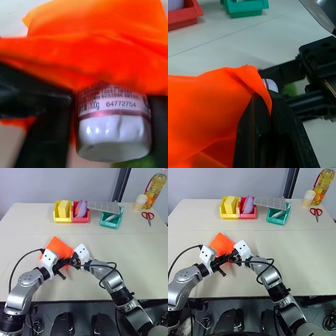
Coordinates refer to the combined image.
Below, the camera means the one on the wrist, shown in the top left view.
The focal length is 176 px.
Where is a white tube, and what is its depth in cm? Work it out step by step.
Location: (113, 123)
Edges: (75, 122), (150, 122)
Apparent size = 150 − 75 = 75 px
Real size ≈ 3.0 cm
Distance from the camera = focal length × real size ÷ apparent size = 176 × 3.0 ÷ 75 = 7.0 cm
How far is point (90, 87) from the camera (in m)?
0.075
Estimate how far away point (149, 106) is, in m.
0.072
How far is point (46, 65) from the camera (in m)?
0.069
